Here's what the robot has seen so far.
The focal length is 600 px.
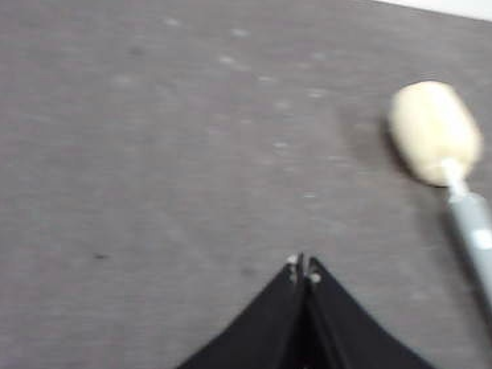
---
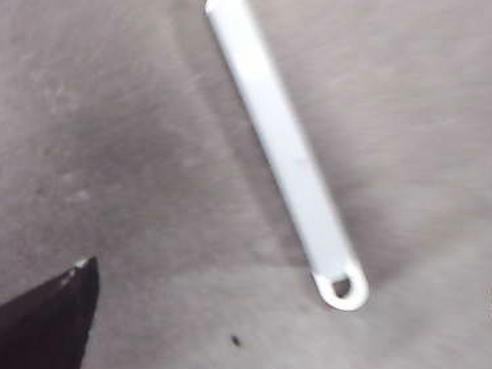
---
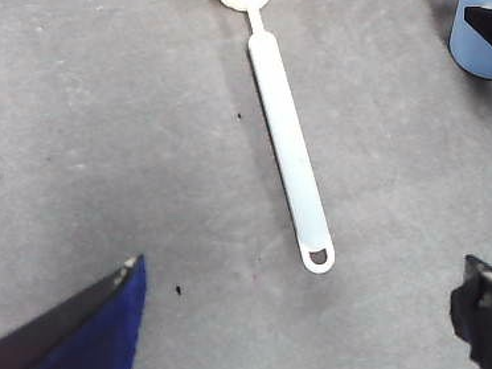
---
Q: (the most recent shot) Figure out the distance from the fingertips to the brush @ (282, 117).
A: ~10.0 inches
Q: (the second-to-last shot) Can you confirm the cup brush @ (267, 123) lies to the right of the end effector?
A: no
